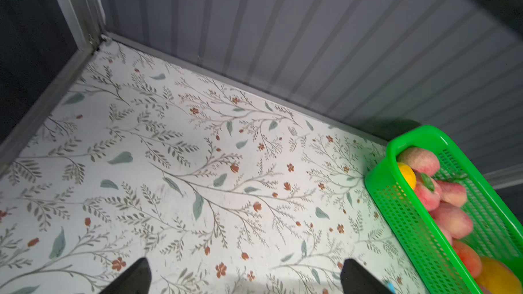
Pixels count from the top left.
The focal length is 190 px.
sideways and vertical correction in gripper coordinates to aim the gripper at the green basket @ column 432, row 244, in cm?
right: 31.8cm; down: 18.5cm
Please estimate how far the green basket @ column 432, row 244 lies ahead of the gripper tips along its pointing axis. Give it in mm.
171mm
